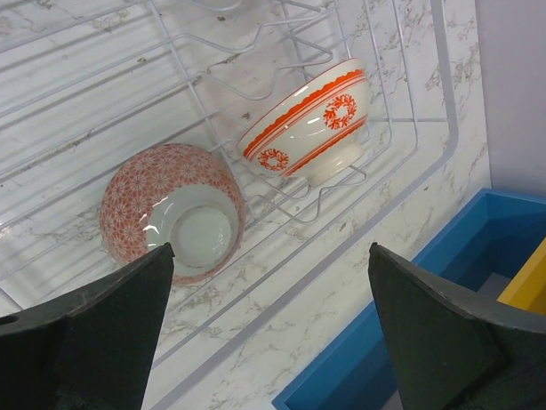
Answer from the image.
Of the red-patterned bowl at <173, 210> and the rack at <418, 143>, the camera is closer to the red-patterned bowl.
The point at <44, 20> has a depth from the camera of 22.9 cm.
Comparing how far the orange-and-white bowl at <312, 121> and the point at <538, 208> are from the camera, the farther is the point at <538, 208>.
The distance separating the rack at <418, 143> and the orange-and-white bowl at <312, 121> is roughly 28.8 cm.
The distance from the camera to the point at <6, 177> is 23.8 cm.
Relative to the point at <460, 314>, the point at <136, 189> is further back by 15.9 cm.
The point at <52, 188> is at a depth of 25.3 cm.
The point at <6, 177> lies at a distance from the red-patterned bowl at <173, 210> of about 12.0 cm.
